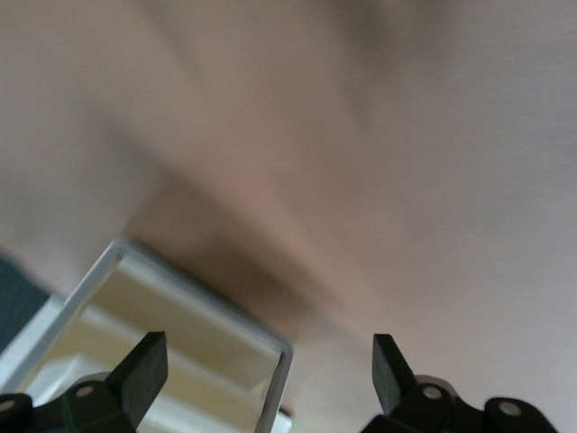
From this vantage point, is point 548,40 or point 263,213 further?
point 263,213

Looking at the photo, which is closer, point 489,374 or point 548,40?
point 548,40

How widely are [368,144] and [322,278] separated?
0.545ft

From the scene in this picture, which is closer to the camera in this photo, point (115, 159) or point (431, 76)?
point (431, 76)

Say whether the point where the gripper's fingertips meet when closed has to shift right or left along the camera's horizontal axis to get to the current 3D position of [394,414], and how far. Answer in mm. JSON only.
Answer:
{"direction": "right", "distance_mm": 37}

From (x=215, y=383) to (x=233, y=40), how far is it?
0.391 meters

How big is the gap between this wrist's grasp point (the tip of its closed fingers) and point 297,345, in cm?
35.2

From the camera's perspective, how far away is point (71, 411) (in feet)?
0.311

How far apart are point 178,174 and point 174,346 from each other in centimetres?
23.9

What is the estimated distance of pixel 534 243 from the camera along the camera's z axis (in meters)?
0.221

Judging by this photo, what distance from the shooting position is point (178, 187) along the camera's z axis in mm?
303

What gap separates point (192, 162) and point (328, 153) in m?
0.113

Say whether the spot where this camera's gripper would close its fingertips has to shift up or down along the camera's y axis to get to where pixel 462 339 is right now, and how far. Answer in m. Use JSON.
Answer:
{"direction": "down", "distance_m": 0.054}

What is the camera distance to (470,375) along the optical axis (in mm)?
390

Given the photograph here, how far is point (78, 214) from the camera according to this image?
41.1 centimetres

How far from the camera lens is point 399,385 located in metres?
0.115

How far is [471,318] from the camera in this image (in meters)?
0.306

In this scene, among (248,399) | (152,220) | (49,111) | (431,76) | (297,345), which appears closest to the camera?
(431,76)

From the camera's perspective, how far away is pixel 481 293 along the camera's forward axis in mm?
276

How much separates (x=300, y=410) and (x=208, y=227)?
2.080 feet

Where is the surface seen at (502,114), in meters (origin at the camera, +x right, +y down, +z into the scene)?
(0.103, -0.052, 0.169)

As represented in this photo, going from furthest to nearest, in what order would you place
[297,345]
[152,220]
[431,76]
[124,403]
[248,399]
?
[297,345], [248,399], [152,220], [431,76], [124,403]

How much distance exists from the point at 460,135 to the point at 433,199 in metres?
0.050

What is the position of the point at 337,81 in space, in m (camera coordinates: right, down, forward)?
(0.024, -0.073, 0.184)

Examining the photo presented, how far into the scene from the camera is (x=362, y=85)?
0.181 metres

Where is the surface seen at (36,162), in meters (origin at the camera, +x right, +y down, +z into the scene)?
(-0.259, -0.058, 0.351)

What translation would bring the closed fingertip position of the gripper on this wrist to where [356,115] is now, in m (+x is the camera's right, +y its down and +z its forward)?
(0.047, -0.121, 0.032)
